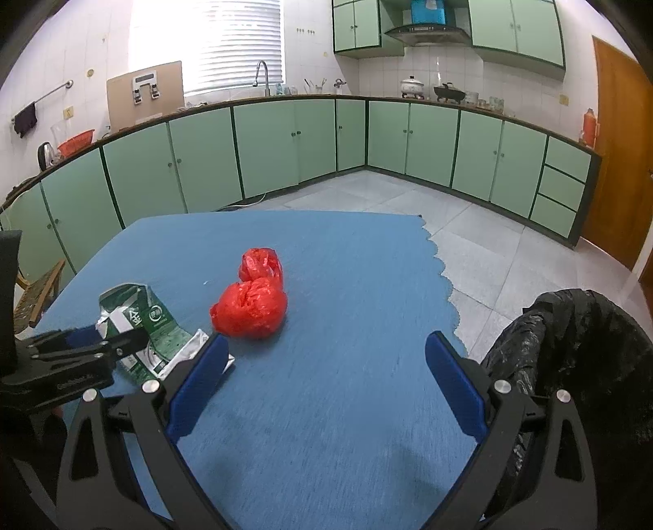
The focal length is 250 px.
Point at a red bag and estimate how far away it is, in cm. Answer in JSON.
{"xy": [251, 306], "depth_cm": 17.8}
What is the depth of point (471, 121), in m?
1.416
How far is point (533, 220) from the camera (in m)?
1.382
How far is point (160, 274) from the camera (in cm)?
26.9
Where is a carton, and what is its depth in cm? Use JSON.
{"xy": [151, 326], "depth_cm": 17.9}
